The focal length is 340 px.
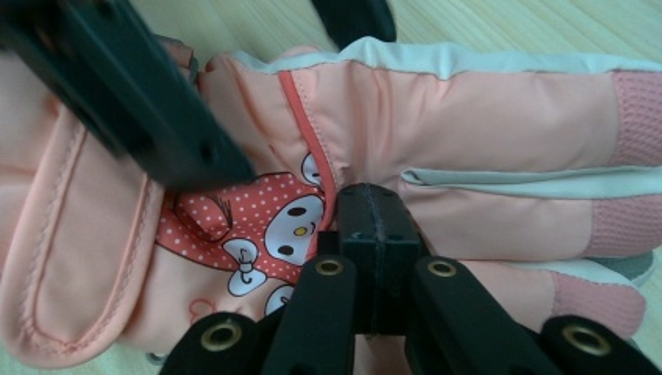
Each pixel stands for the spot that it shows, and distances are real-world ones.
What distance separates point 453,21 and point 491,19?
0.021 metres

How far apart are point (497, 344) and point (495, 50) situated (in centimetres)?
17.4

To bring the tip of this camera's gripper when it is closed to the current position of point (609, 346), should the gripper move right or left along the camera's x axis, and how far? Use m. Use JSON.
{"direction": "right", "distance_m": 0.036}

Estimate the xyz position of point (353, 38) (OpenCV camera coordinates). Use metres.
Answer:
(0.009, -0.057, 0.129)

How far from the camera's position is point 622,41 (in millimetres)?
179

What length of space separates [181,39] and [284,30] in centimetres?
6.1

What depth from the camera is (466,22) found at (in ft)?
0.625

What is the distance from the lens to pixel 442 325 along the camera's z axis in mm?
56

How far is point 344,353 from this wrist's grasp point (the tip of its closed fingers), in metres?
0.065

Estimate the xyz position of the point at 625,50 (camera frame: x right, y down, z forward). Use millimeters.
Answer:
(154, -71, 176)

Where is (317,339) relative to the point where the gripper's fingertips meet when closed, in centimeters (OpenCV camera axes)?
(-1.1, 1.7, -6.0)

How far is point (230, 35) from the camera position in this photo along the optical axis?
198 millimetres

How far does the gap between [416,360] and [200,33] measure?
203 mm

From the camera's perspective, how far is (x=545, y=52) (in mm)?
179

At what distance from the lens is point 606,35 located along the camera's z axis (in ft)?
0.596

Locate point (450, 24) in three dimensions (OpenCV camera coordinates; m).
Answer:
(0.068, -0.092, 0.190)

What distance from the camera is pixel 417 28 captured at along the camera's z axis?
0.190m

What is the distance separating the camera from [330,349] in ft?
0.166

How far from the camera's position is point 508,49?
0.594ft

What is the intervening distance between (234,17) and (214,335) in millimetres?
198

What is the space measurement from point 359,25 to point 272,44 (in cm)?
8.3
